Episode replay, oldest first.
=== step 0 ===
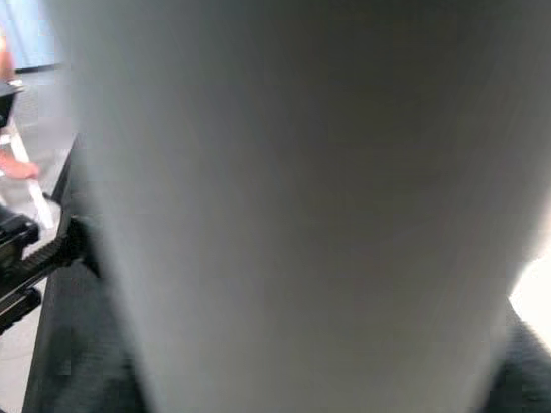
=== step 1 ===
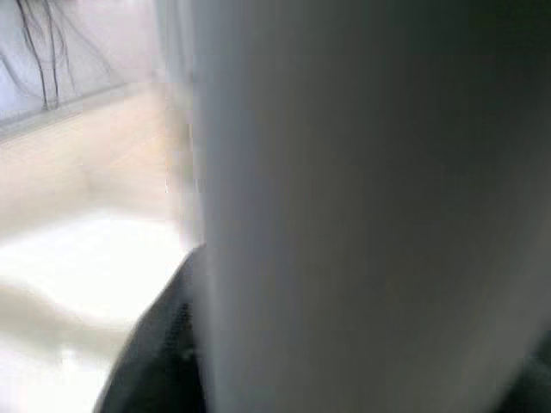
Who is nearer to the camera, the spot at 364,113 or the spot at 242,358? The spot at 364,113
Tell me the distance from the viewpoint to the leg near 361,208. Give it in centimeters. About 4.9cm
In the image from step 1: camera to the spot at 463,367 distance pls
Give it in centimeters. About 6.2cm
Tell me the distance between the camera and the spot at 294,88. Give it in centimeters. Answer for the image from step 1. About 4.5cm
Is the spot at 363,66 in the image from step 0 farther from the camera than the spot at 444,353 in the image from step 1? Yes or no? No
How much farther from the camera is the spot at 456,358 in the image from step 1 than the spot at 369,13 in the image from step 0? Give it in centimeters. 2.3cm
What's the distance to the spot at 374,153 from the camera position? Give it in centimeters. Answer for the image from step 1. About 4.6cm
